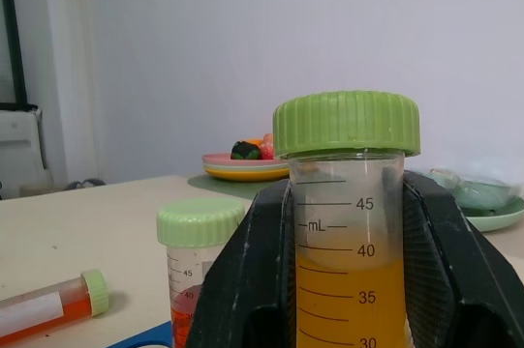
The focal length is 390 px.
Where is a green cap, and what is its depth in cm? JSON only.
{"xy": [354, 118], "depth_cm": 7.9}
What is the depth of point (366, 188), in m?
0.083
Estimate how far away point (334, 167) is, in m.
0.083
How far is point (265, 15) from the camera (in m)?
0.804
